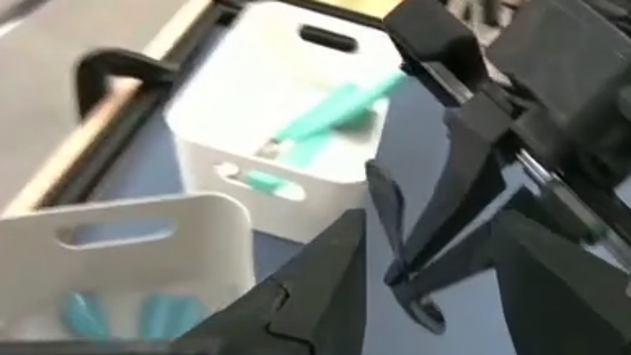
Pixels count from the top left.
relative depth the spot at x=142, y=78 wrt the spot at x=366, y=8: -17.5 cm
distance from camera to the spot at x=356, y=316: 8.8 cm
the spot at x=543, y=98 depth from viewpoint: 15.5 cm
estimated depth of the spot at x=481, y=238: 21.0 cm
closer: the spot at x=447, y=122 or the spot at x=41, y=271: The spot at x=447, y=122
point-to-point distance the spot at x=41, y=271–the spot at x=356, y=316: 26.8 cm
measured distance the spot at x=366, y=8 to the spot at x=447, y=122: 46.4 cm
